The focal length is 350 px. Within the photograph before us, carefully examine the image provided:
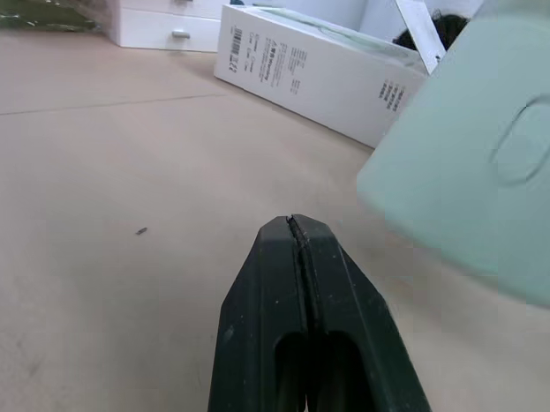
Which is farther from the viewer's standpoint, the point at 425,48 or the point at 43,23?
the point at 43,23

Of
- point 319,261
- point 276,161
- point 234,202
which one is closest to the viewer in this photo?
point 319,261

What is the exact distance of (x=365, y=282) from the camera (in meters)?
0.07

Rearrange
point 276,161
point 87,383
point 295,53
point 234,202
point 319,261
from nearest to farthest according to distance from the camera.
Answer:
point 319,261 → point 87,383 → point 234,202 → point 276,161 → point 295,53

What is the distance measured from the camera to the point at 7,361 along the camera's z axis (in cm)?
11.9

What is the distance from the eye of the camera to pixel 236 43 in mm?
398

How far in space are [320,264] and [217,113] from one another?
31.0cm

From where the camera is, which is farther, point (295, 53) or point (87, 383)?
point (295, 53)

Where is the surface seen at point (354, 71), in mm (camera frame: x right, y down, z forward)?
(80, -136, 349)

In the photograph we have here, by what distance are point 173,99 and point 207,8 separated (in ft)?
0.70

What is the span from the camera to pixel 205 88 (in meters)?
0.40

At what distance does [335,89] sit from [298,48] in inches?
2.34

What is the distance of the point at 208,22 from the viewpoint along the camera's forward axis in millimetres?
494

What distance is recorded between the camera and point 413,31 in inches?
12.27

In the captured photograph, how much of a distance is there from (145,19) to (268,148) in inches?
10.93

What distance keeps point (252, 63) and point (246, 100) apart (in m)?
0.04

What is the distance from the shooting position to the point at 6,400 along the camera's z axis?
110mm

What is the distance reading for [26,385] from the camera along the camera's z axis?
0.12 meters

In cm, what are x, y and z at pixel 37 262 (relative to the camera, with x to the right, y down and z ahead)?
(-10.9, 2.6, 15.6)

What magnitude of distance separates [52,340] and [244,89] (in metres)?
0.36

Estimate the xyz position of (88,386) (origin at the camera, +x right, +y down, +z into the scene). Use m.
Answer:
(-0.065, 0.063, 0.119)

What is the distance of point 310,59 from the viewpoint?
0.36m

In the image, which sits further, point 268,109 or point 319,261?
point 268,109
